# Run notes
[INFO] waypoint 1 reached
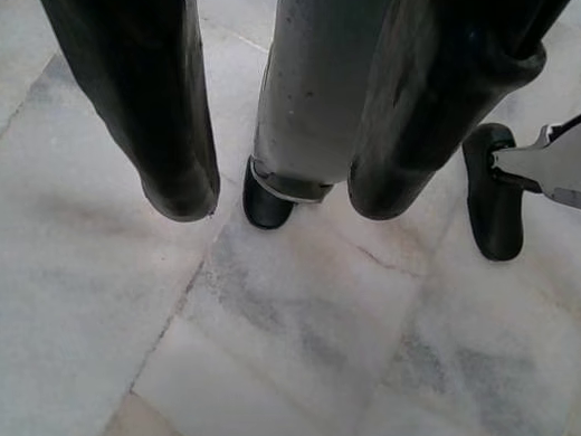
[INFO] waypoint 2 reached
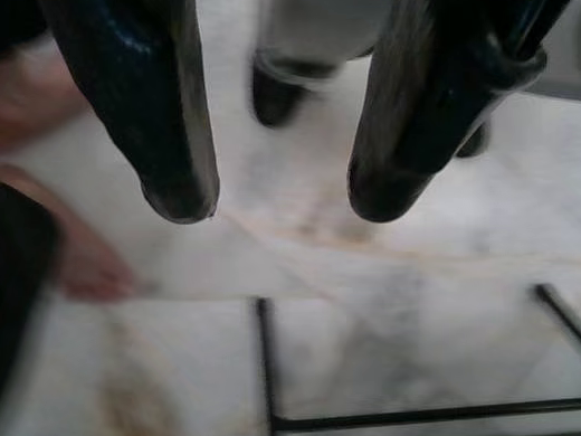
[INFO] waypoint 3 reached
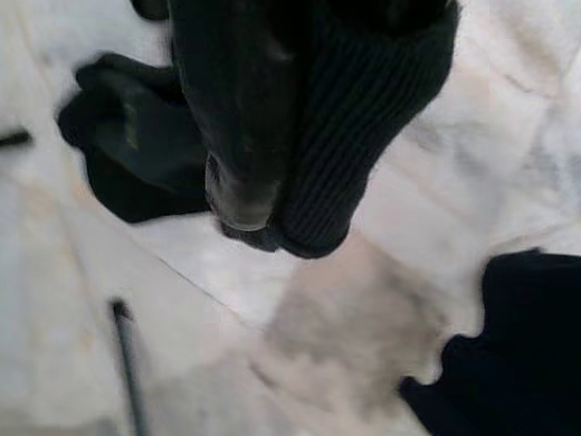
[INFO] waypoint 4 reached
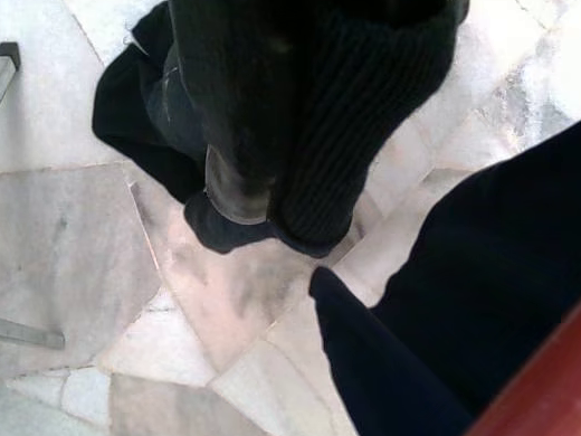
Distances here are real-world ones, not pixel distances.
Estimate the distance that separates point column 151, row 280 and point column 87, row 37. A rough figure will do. 33 cm
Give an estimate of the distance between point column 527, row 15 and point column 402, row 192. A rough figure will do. 30 cm
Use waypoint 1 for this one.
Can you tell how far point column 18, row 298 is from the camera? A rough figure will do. 53 cm
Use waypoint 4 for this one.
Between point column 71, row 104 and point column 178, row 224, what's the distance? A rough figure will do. 21 cm
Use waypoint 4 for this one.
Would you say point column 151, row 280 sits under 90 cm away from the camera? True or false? true
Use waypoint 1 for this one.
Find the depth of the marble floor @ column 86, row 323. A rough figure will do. 53 cm
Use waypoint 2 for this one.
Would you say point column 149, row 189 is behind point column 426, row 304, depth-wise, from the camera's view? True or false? false
